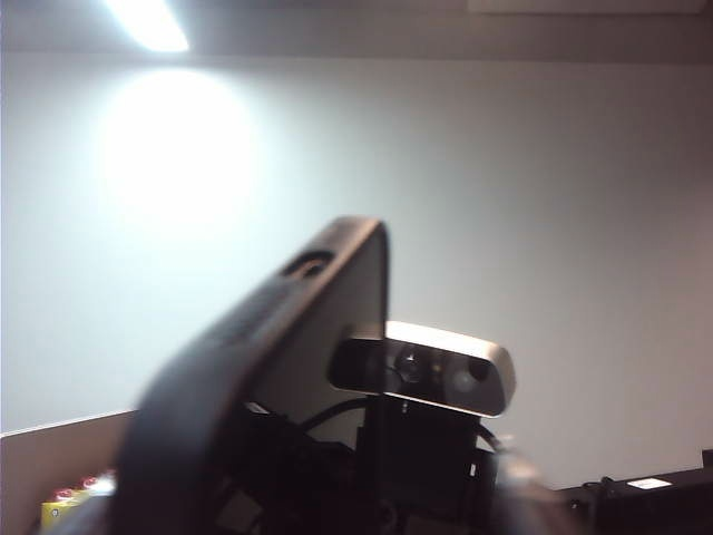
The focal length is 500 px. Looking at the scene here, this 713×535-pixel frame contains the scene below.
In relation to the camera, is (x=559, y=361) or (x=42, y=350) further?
(x=42, y=350)

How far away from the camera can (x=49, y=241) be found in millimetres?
2033

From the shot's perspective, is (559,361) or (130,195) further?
(130,195)

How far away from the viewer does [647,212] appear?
1.865 meters

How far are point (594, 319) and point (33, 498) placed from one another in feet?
5.520

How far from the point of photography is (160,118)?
6.832ft

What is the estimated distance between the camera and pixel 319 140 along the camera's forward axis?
2.011m

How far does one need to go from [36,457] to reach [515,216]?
159.9 cm

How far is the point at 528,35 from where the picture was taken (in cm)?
206.6

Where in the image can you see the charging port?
[308, 264]

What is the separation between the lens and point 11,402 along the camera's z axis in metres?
1.997

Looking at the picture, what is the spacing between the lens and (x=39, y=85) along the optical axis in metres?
2.140

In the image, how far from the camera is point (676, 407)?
5.727 ft

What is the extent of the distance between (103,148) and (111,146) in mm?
37

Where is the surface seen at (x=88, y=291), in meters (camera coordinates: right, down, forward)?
(-1.093, 0.090, 2.004)

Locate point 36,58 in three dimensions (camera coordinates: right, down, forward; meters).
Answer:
(-1.411, -0.900, 2.165)

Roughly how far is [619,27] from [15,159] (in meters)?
2.522

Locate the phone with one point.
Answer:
[267,358]
